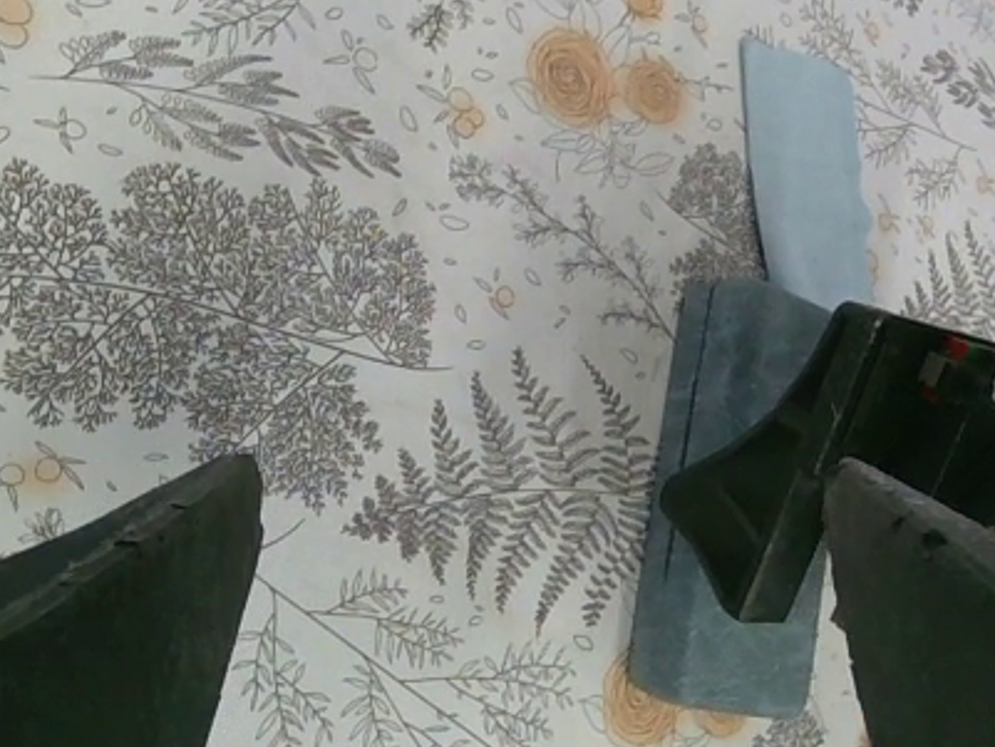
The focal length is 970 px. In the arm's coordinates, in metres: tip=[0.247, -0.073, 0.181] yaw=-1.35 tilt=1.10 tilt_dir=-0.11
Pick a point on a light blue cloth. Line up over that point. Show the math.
Light blue cloth: pixel (800, 172)
Where the gripper would land: (234, 480)
Error right in the image ≈ 0.243 m
Error up in the image ≈ 0.142 m
Image right, in the arm's axes = (cos(yaw), sin(yaw)) = (cos(-1.35), sin(-1.35)) = (0.219, -0.976)
Image up, in the arm's axes = (-sin(yaw), cos(yaw)) = (0.976, 0.219)
Move = error right × image right + error up × image up = 0.243 × (0.219, -0.976) + 0.142 × (0.976, 0.219) = (0.192, -0.206) m
Goal = tip + move = (0.247, -0.073) + (0.192, -0.206) = (0.439, -0.279) m
Distance to move = √(0.192² + (-0.206)²) = 0.282 m
Already lined up (within 0.02 m)? 0.282 ≥ 0.02, so no
